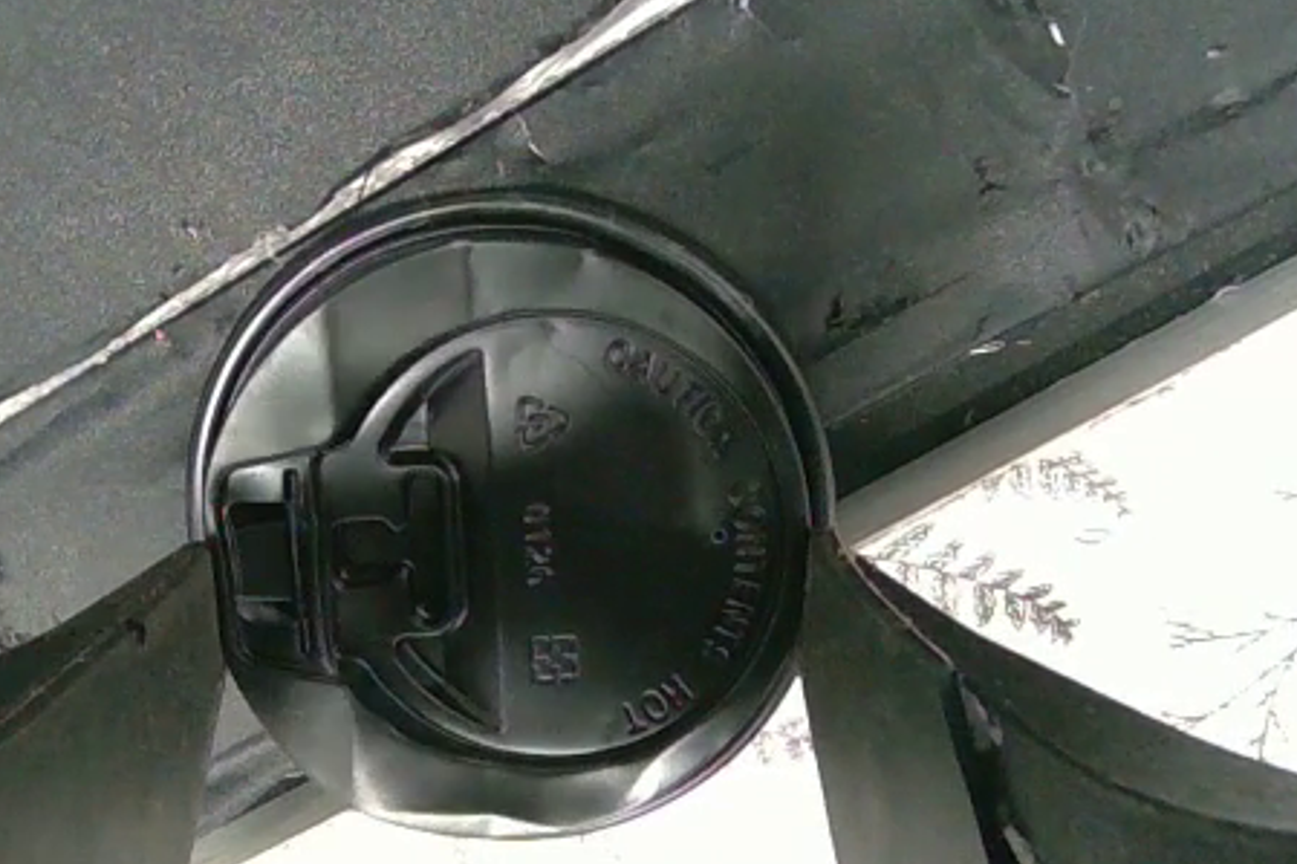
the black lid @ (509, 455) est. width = 8 cm.
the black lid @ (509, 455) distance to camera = 14 cm.
